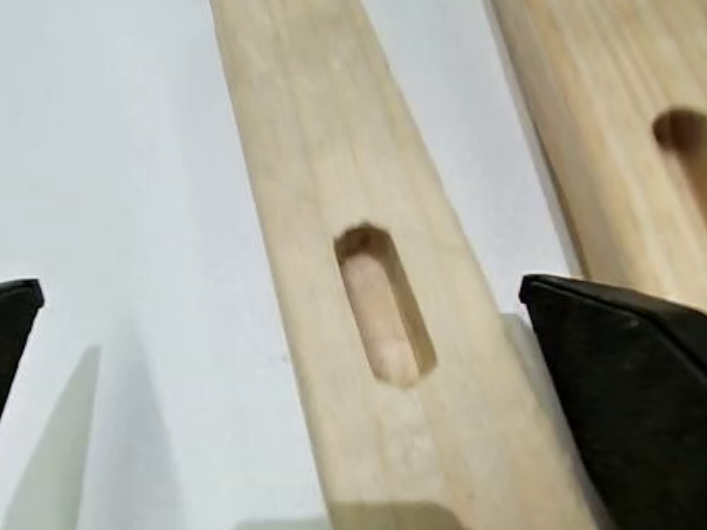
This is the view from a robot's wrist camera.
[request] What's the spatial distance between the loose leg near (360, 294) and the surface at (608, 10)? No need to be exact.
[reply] A straight line from the loose leg near (360, 294) to the surface at (608, 10) would be 85 mm long.
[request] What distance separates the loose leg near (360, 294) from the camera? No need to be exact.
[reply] The loose leg near (360, 294) sits 101 mm from the camera.
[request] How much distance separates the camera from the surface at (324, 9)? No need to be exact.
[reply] The scene depth at the surface at (324, 9) is 128 mm.
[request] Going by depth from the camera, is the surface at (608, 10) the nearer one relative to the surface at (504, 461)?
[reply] no
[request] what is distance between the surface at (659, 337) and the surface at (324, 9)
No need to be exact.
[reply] Taking depth into account, the surface at (659, 337) and the surface at (324, 9) are 107 mm apart.
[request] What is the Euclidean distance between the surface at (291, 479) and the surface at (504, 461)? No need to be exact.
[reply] Measured in 3D, the distance from the surface at (291, 479) to the surface at (504, 461) is 44 mm.
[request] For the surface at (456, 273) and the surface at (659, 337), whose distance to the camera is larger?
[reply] Depth comparison of the surface at (456, 273) and the surface at (659, 337): the farther is the surface at (456, 273).
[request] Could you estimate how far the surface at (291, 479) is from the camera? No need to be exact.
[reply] The surface at (291, 479) sits 102 mm from the camera.
